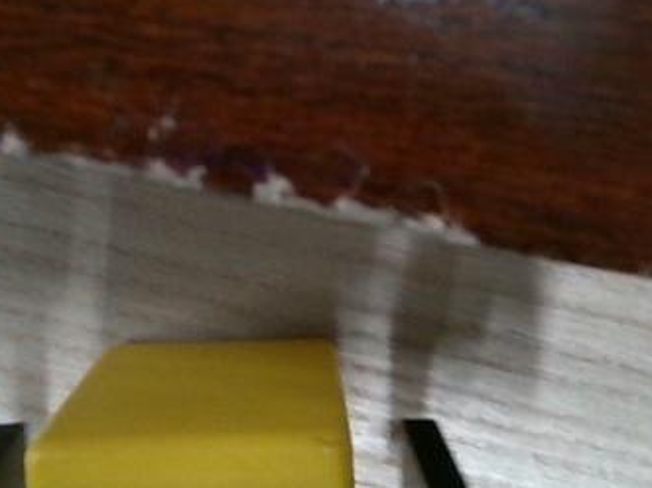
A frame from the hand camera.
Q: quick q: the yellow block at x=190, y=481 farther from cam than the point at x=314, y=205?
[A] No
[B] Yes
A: [B] Yes
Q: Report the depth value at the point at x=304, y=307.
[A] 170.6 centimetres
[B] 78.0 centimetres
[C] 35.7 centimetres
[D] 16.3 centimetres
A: [D] 16.3 centimetres
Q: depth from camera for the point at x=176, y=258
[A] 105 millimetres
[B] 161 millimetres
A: [B] 161 millimetres
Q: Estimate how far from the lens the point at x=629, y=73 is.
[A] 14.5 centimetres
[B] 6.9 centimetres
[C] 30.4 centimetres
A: [B] 6.9 centimetres
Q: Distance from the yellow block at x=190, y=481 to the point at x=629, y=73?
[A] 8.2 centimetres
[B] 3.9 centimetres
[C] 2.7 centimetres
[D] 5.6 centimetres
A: [A] 8.2 centimetres
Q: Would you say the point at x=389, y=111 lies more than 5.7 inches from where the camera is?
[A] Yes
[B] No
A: [B] No
